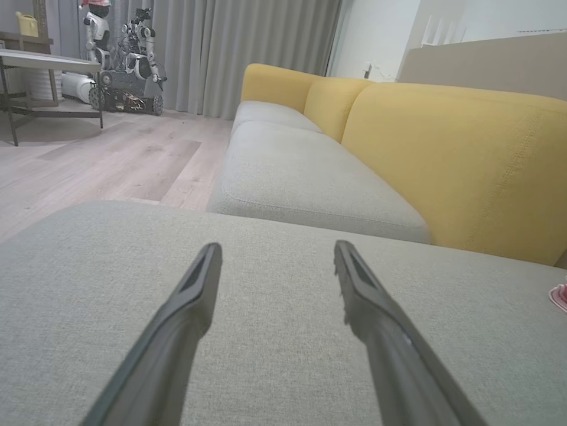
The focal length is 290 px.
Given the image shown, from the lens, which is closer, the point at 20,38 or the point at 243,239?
the point at 243,239

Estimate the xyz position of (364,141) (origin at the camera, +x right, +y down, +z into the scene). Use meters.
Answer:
(0.372, -0.328, 1.356)

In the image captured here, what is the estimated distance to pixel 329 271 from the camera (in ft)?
1.212

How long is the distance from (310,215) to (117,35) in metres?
3.633

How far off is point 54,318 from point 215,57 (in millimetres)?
3751

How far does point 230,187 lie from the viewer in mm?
695

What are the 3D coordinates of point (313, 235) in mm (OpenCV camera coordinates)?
(50, 37, 472)

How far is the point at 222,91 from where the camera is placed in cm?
357.1

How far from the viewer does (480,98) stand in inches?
30.07

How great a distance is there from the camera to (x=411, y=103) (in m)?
1.028

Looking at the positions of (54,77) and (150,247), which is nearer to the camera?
(150,247)

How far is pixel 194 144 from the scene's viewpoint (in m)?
2.283

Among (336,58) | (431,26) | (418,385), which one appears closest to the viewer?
(418,385)

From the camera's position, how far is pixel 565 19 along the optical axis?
3.505ft

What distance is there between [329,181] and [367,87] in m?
0.977

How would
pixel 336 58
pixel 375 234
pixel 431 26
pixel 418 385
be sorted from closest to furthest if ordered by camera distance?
pixel 418 385 → pixel 375 234 → pixel 431 26 → pixel 336 58

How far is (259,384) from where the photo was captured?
0.714 ft

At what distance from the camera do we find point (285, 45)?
344.3 centimetres

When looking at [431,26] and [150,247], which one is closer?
[150,247]

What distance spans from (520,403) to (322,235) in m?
0.308

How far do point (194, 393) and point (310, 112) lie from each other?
2.533m

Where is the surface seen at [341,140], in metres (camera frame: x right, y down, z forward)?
(0.340, -0.426, 1.732)

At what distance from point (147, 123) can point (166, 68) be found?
117.7cm
